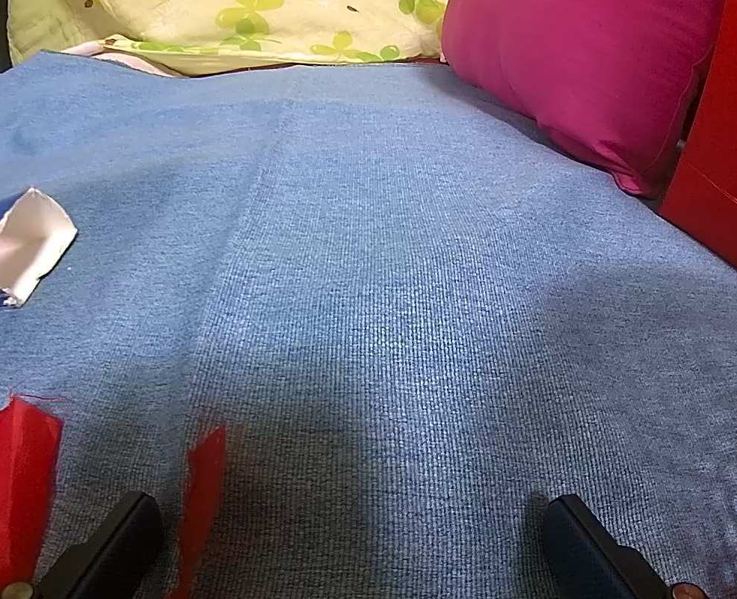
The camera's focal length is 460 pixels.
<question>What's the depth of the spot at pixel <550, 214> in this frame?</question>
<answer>208 mm</answer>
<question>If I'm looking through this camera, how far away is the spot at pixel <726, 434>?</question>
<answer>116 mm</answer>
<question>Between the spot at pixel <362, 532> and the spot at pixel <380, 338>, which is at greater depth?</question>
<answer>the spot at pixel <380, 338></answer>
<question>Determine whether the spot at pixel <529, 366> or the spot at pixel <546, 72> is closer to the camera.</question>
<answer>the spot at pixel <529, 366></answer>
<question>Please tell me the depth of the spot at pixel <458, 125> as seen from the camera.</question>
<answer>306 mm</answer>
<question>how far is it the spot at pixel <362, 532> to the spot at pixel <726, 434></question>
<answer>127 mm</answer>
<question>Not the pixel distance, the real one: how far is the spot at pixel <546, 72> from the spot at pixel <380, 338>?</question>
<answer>258 mm</answer>
